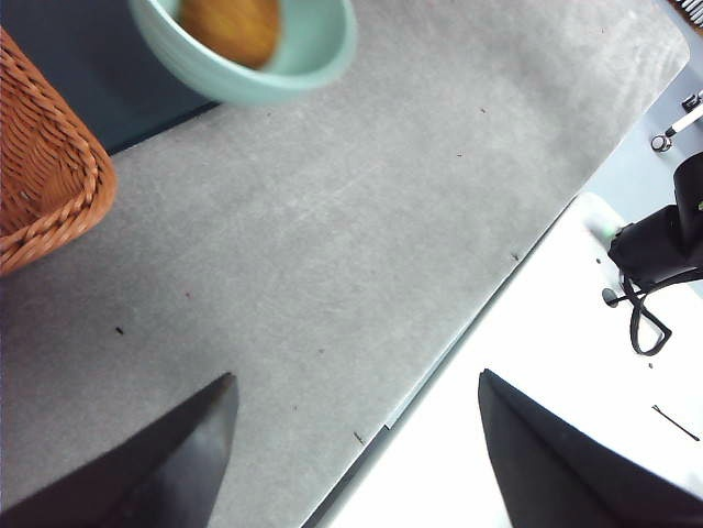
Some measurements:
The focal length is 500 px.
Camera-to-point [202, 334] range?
Its depth is about 31 centimeters.

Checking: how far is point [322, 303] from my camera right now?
Maybe 35 centimeters.

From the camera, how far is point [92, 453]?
About 26 centimeters from the camera.

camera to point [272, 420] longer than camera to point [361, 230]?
No

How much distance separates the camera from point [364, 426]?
Approximately 32 centimeters.

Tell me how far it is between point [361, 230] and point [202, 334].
The distance is about 14 centimeters.

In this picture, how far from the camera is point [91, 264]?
The depth is 29 centimeters.

